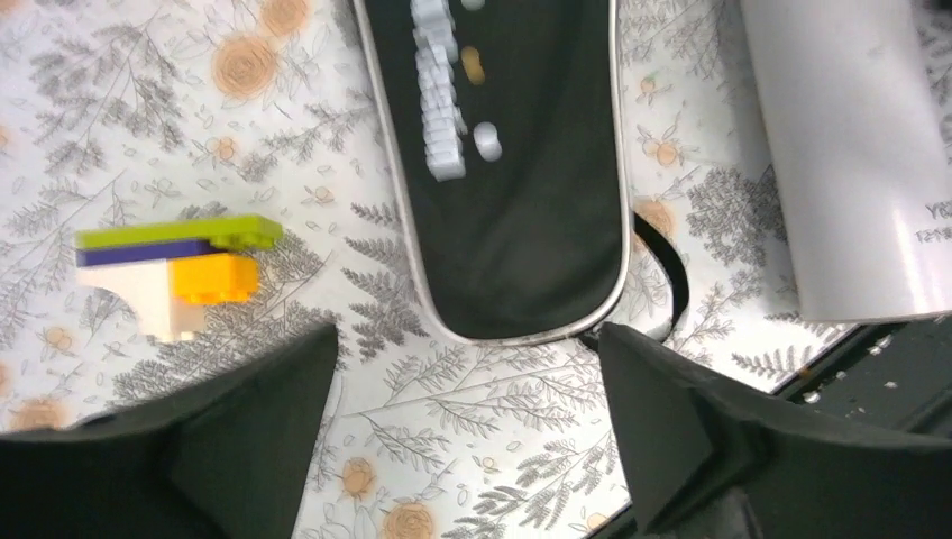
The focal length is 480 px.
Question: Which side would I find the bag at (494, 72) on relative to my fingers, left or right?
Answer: Right.

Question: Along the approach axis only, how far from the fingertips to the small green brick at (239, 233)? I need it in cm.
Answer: 9.3 centimetres.

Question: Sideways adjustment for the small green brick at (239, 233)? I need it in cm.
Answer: Left 12.0 centimetres.

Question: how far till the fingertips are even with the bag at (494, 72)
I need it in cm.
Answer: 15.2 centimetres.

